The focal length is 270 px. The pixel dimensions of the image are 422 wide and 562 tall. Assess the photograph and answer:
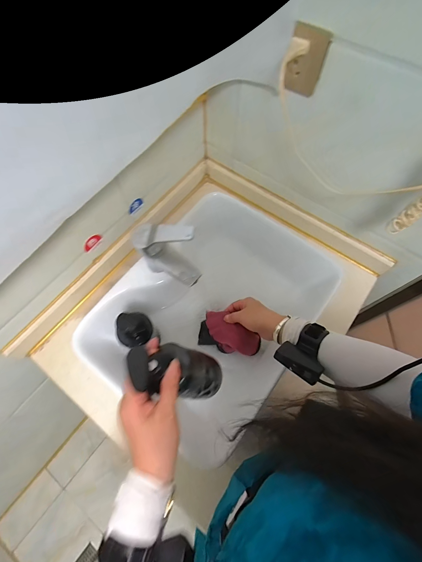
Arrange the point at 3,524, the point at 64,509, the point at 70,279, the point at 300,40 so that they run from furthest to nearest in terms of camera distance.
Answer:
the point at 64,509 > the point at 3,524 > the point at 70,279 > the point at 300,40

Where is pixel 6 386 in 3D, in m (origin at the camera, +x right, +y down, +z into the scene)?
(-0.578, 0.299, 0.764)

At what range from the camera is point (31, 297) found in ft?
1.83

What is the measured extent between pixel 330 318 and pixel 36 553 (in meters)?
1.46

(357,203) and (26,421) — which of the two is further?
(26,421)

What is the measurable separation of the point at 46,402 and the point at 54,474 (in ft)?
1.02

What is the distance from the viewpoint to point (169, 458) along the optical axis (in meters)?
0.30

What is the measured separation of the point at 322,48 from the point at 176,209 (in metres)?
0.50

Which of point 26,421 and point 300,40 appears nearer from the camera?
point 300,40

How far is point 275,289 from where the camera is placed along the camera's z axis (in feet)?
2.07

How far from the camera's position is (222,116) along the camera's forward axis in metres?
0.65

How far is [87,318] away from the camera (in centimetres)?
53.1

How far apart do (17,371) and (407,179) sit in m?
1.07

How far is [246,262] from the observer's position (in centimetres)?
65.9

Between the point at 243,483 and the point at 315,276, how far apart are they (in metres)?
0.40

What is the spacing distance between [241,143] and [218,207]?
0.19 metres

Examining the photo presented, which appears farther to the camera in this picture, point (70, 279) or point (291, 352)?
point (70, 279)

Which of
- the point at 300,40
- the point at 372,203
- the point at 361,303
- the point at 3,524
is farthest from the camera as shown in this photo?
the point at 3,524

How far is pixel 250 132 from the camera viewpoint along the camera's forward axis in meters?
0.64

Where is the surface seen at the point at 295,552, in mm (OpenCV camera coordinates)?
(58, 185, 184)

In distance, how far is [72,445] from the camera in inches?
48.90

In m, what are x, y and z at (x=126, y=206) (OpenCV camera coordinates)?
(-0.199, -0.175, 0.634)

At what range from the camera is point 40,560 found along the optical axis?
1.07m
